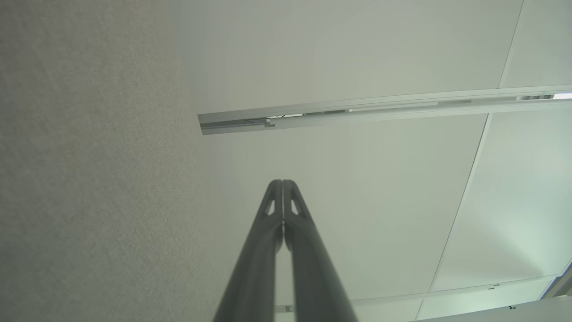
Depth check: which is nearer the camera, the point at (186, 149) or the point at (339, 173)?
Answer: Looks like the point at (186, 149).
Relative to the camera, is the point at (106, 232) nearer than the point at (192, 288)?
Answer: Yes.
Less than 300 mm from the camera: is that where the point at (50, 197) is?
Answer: Yes.
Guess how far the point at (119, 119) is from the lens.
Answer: 182 mm.
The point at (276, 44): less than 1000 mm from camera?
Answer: Yes.
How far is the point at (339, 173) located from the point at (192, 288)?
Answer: roughly 557 mm
